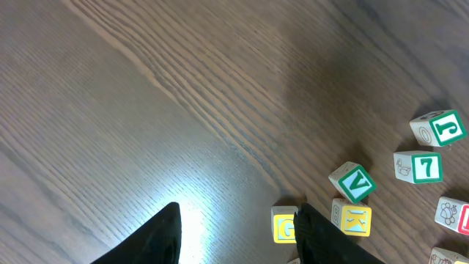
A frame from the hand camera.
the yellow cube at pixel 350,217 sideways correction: Right by 119 mm
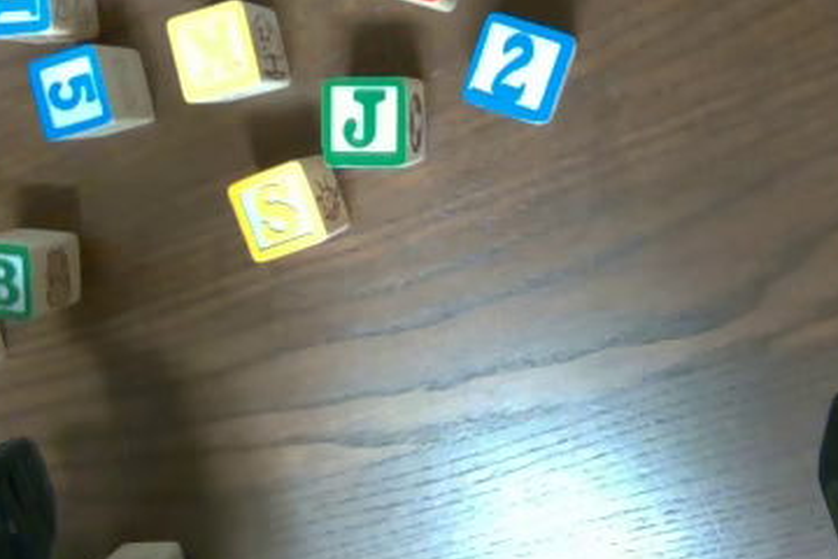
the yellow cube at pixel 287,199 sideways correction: Left by 45 mm
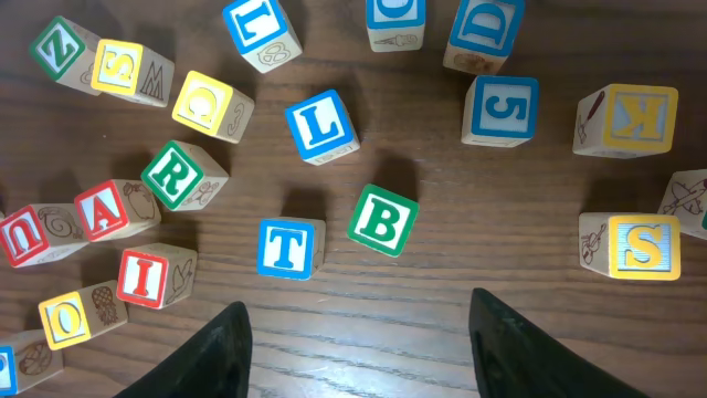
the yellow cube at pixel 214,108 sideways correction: Left by 76 mm
